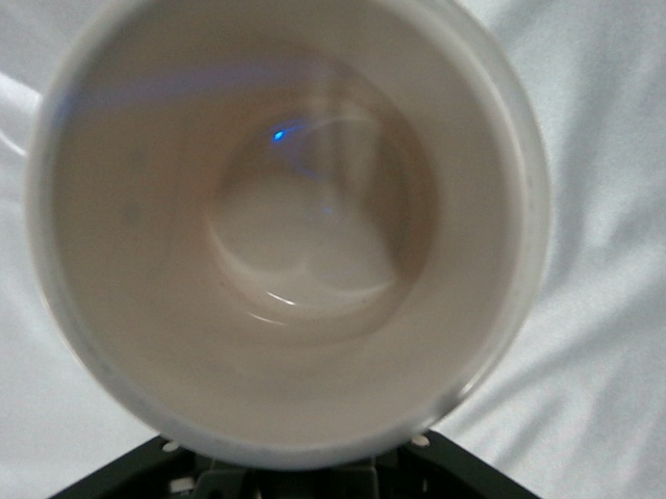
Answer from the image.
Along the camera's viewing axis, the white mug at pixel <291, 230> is 6 inches out.
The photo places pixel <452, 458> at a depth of 4 inches.
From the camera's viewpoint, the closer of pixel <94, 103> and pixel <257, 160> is pixel <94, 103>.
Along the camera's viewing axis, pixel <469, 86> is 6 inches out.
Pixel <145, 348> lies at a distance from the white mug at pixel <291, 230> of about 3 inches.
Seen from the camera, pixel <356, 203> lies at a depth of 6 inches.
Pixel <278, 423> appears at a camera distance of 4 inches.
